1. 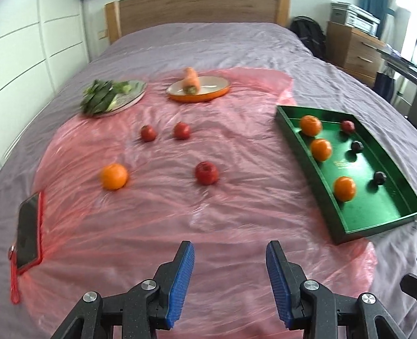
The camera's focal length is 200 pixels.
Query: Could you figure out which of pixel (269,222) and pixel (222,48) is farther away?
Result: pixel (222,48)
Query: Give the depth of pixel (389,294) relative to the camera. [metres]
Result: 0.143
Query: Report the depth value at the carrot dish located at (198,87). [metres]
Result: 0.490
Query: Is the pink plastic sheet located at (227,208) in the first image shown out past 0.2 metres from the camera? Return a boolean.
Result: True
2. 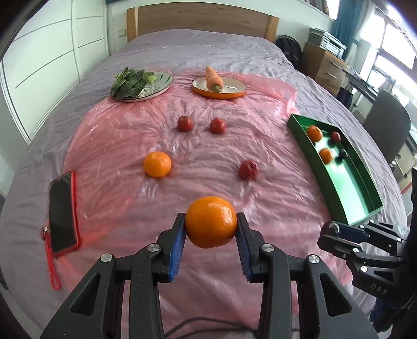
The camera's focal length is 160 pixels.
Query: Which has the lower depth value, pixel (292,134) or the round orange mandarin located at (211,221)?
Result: round orange mandarin located at (211,221)
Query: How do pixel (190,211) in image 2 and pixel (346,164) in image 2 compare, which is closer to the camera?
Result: pixel (190,211) in image 2
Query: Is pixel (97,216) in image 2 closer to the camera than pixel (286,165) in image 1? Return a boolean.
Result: True
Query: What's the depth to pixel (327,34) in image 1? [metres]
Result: 1.403
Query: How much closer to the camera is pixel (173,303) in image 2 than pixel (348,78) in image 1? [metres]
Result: 0.572
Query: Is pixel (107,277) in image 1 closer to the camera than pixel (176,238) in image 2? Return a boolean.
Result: False
